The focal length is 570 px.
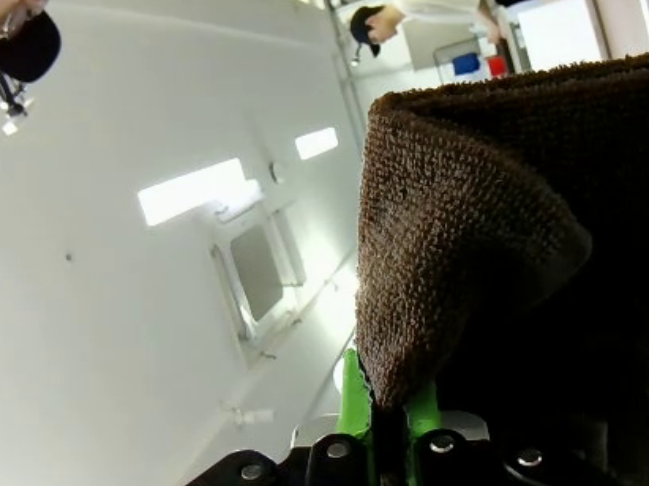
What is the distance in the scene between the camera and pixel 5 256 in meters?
1.88

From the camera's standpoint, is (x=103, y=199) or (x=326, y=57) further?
(x=326, y=57)

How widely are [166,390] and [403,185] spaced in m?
2.61

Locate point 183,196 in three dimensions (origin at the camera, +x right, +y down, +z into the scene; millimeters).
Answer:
(-754, -243, 3018)

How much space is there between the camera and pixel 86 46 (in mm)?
2498

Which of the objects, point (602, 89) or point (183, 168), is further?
point (183, 168)

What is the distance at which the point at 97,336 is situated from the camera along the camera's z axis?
222.0 cm

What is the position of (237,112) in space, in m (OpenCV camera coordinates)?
(-0.592, -0.870, 3.786)

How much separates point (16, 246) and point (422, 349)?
2.16 metres

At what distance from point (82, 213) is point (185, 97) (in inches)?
47.66

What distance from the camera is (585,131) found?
0.10 m

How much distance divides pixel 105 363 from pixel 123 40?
1.65 meters

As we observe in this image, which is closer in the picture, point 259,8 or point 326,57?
point 259,8

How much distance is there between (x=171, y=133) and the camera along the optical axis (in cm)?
303.7

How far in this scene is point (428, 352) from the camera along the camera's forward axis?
0.12 m

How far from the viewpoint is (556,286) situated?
0.367 feet

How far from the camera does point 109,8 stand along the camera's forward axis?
2700mm
